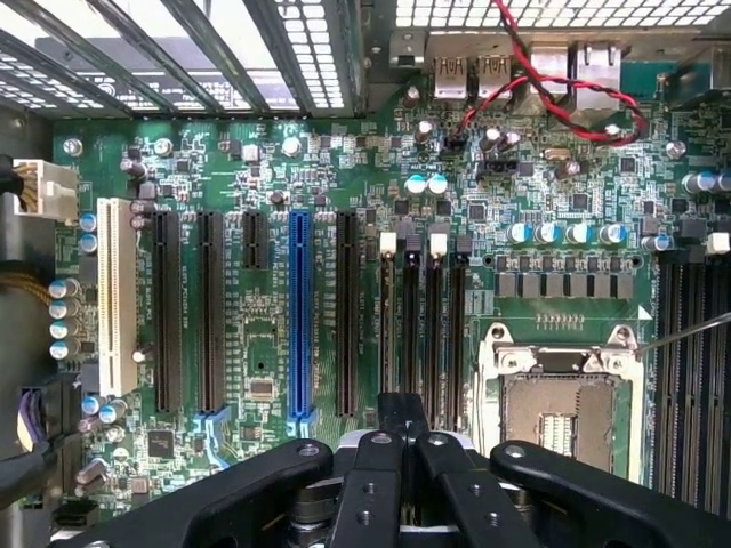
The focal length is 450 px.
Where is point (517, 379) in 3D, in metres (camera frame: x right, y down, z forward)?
(0.069, 0.045, 0.201)

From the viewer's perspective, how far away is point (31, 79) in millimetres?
160

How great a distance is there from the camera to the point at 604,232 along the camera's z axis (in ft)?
0.641

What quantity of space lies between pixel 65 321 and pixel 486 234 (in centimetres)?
19.3

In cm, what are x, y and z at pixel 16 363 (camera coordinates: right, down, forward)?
(-15.1, 3.7, 19.3)

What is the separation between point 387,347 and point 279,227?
7.3 cm

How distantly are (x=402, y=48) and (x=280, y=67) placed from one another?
0.167 ft

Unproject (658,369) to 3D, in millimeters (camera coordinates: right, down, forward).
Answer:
(132, 41, 200)

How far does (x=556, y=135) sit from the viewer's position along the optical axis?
0.652ft

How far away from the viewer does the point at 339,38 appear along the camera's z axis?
129mm

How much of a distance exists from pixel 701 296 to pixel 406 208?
13.7cm

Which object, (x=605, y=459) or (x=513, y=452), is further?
(x=605, y=459)

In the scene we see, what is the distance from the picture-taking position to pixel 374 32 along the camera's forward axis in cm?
16.3

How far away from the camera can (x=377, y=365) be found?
20.4 centimetres

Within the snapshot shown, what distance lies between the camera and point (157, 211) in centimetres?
19.5

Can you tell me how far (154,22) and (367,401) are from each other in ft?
0.531

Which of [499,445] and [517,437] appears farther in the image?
[517,437]

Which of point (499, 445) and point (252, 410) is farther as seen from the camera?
point (252, 410)

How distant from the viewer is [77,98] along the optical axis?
17.9cm

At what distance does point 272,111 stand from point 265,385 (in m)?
0.123

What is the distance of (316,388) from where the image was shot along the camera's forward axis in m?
0.205
